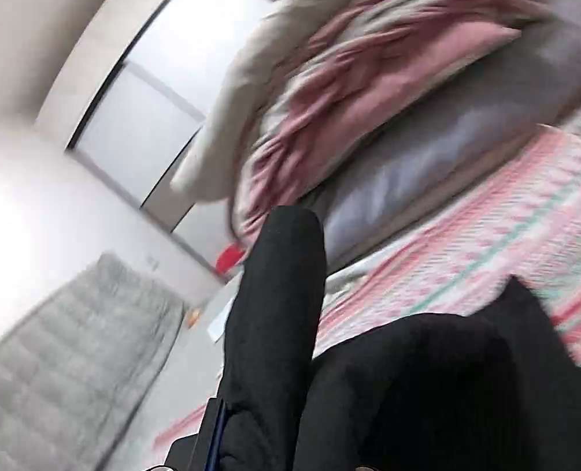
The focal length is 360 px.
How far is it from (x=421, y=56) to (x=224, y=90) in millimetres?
374

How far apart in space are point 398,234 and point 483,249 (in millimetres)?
212

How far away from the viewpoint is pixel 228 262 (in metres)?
2.099

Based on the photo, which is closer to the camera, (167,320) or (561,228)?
(561,228)

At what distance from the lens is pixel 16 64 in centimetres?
175.8

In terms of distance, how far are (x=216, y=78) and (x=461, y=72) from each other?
1.712 meters

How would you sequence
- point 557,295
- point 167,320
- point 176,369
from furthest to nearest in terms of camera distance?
point 167,320 > point 176,369 > point 557,295

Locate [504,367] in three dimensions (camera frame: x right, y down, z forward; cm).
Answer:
(14.8, 8.0, 19.9)

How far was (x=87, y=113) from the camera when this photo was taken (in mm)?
2152

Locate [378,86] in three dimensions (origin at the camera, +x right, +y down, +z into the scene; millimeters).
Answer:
(145, -252, 547)

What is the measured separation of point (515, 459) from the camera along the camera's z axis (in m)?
0.148

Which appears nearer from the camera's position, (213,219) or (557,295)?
(557,295)

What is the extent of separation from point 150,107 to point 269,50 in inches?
69.29

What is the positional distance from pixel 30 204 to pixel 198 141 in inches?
62.83

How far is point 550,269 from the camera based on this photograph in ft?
1.002

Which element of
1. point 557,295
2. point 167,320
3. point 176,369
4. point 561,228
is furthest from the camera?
point 167,320

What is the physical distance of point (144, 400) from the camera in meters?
1.163

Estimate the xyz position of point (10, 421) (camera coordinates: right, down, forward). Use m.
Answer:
(-0.940, 0.566, 0.801)

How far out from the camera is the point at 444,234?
20.36 inches

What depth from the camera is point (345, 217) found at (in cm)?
65.7

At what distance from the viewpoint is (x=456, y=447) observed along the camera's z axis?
171 millimetres

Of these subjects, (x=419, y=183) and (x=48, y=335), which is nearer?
(x=419, y=183)

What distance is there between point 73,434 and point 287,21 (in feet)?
4.400
